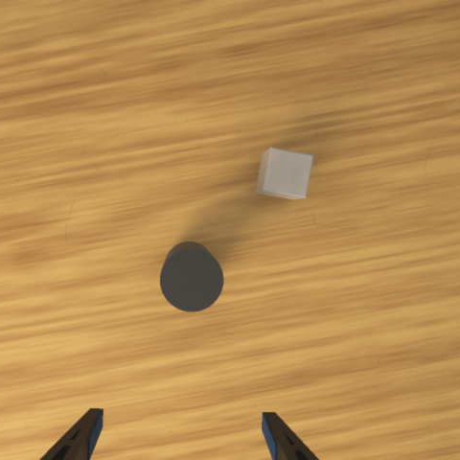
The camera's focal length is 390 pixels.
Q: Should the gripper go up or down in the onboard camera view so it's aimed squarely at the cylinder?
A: Up.
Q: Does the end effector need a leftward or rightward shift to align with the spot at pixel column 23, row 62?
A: Left.
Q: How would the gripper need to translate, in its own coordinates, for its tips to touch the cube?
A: Right 7 centimeters / up 10 centimeters / forward 14 centimeters.
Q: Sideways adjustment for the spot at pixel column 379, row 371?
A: Right 15 centimeters.
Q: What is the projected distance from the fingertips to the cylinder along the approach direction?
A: 11 centimeters.
